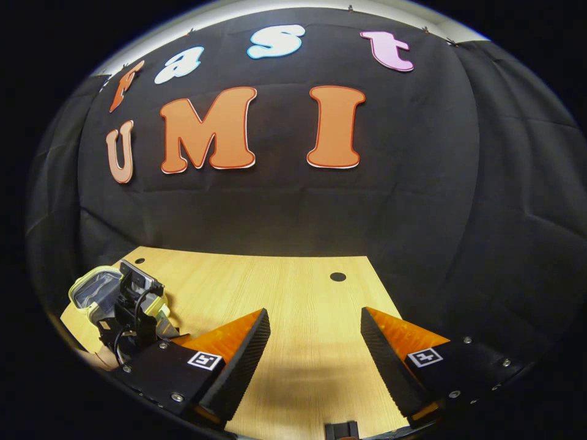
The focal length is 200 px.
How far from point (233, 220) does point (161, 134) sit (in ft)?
1.518

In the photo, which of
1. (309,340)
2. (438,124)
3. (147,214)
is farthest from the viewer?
(147,214)

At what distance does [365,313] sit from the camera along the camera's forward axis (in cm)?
13.2

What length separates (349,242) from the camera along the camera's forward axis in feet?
2.253

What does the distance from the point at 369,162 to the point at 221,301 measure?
0.644 meters

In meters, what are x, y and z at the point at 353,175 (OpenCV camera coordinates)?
(0.183, -0.158, 0.572)

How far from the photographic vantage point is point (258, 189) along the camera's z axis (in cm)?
60.9

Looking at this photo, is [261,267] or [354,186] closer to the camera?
[354,186]

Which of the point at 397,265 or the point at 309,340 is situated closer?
the point at 309,340

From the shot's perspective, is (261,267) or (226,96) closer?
(226,96)

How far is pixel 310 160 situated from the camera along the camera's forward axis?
21.98 inches

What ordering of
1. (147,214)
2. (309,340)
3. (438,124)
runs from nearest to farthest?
(309,340), (438,124), (147,214)

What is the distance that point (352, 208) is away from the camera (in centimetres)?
62.4

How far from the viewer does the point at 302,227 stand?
2.185ft

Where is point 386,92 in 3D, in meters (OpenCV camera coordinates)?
(0.276, -0.456, 0.438)

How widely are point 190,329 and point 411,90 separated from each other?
1.028 m

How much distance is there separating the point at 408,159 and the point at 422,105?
0.769 ft

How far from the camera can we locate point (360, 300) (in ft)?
1.632

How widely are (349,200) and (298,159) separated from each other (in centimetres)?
21.7

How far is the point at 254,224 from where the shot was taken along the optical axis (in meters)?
0.670

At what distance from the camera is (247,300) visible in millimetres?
509

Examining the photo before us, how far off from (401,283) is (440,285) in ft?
0.600

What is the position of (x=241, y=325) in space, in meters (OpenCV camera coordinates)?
(-0.038, 0.082, 0.116)
